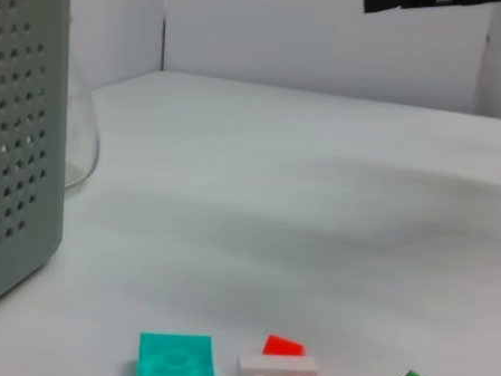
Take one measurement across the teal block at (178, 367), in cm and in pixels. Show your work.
True size: about 3.2 cm
Opposite edges: (136, 367), (213, 367)
Size in pixels = 213 - 136 = 77 px
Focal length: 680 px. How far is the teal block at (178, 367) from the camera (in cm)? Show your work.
Distance = focal length * true size / size in pixels = 680 * 3.2 / 77 = 28.3 cm
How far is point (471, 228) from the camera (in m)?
0.461
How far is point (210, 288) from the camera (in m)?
0.367
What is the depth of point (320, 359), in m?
0.311
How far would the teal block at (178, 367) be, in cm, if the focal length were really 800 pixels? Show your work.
Distance = focal length * true size / size in pixels = 800 * 3.2 / 77 = 33.2 cm
